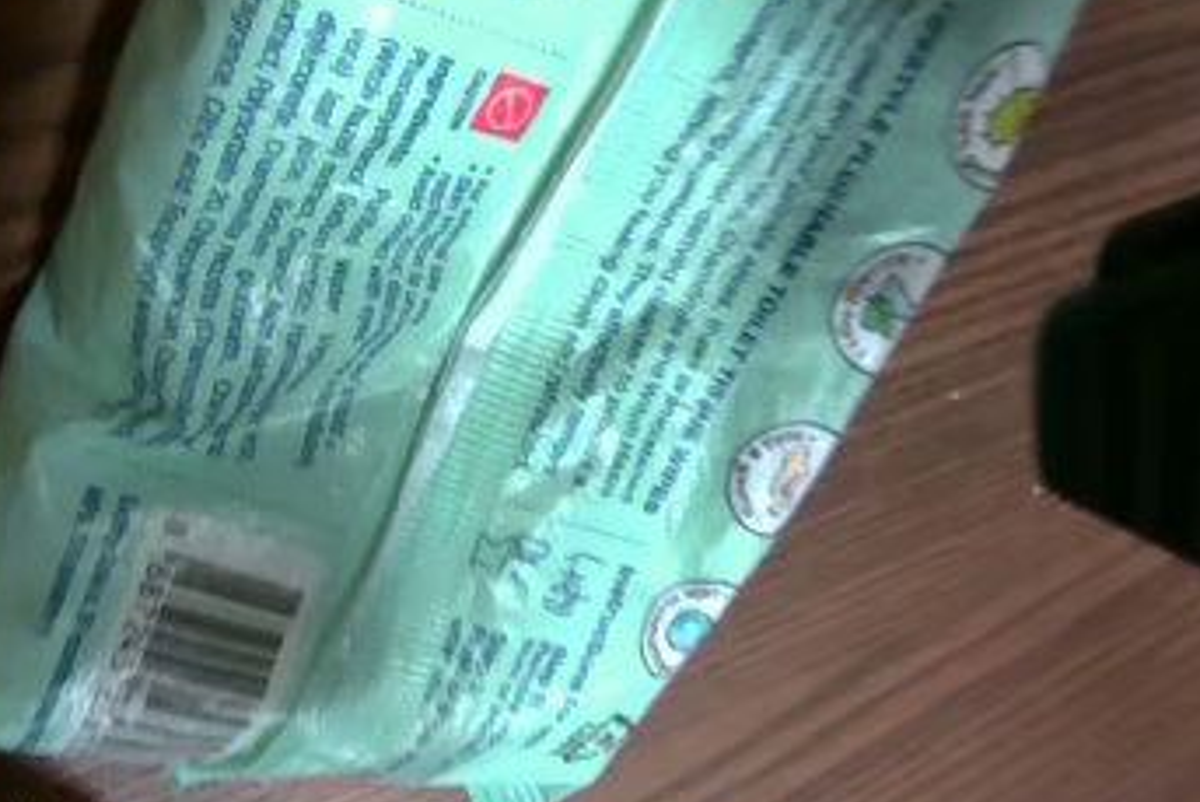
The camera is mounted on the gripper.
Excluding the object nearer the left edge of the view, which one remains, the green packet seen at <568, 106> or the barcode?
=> The green packet.
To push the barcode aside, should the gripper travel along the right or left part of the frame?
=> Left.
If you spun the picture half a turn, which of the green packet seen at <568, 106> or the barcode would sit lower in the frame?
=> The green packet.
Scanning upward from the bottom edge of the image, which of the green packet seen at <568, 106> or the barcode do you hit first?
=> The barcode.
